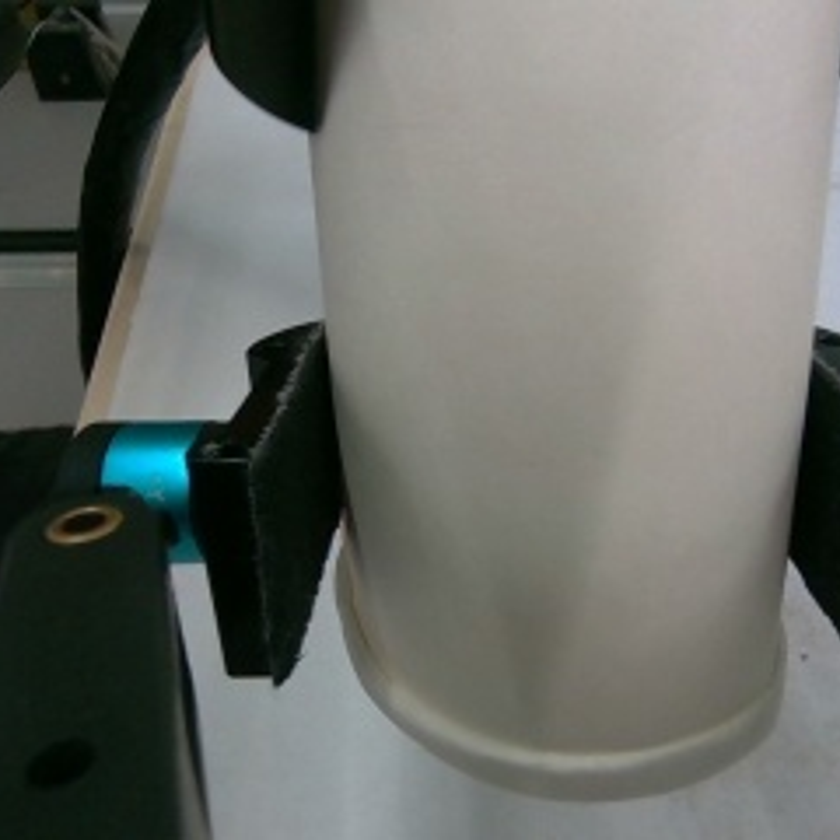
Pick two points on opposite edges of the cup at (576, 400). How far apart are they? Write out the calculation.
Real span: about 5.4 cm
Edge pixels: (337, 400), (806, 400)
Apparent span = 806 - 337 = 469 px
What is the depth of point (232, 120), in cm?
39.0
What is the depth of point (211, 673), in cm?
17.9
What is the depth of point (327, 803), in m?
0.159
